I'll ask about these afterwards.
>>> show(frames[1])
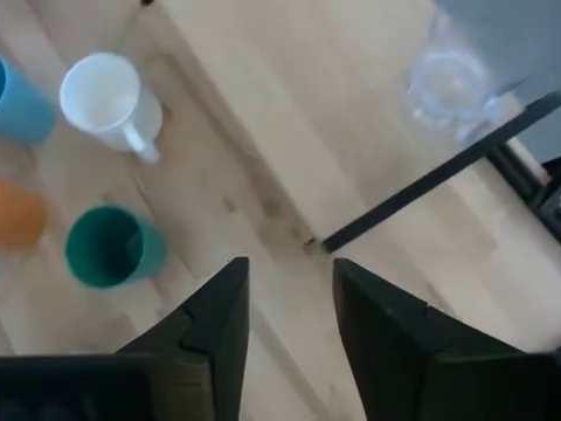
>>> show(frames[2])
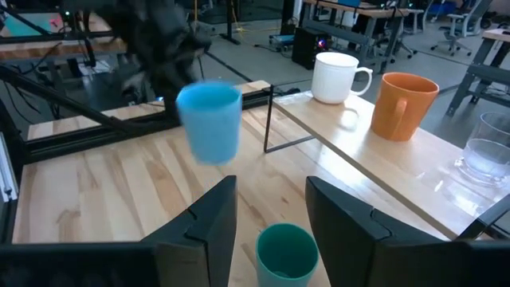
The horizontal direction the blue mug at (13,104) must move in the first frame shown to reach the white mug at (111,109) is right.
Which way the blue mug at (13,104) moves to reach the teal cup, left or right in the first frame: right.
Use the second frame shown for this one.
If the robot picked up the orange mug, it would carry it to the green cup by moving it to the left in the frame.
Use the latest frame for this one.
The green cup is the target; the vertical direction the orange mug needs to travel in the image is down.
